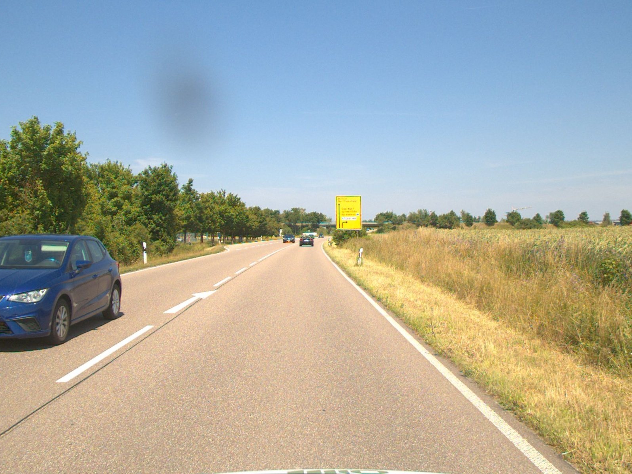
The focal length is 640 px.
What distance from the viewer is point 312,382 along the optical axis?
6.66m

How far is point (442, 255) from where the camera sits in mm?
22302

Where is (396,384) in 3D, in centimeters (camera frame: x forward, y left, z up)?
(662, -83, -145)

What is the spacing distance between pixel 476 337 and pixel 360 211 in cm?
5955

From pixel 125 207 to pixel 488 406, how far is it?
3744cm

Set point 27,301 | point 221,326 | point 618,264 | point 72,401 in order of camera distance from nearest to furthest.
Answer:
point 72,401 → point 27,301 → point 221,326 → point 618,264

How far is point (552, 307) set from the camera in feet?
35.1

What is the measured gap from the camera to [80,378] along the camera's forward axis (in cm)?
665

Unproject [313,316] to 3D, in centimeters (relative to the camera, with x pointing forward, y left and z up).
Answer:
(1205, 5, -142)

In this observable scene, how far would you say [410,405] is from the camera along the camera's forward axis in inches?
231

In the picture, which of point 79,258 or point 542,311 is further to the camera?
point 542,311

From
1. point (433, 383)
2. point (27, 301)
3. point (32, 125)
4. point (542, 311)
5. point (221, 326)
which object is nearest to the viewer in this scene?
point (433, 383)

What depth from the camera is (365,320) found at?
37.5 feet

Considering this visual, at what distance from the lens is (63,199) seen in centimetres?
2337

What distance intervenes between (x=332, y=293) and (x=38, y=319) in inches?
341

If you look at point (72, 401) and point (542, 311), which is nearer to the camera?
point (72, 401)

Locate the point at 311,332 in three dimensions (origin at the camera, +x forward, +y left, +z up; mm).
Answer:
(9977, 63, -1424)

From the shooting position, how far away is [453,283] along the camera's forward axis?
699 inches

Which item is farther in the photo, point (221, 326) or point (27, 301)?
point (221, 326)

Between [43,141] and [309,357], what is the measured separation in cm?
1788

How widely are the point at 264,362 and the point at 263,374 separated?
633mm

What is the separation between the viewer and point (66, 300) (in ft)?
30.1

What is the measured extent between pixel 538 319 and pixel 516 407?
6.05m
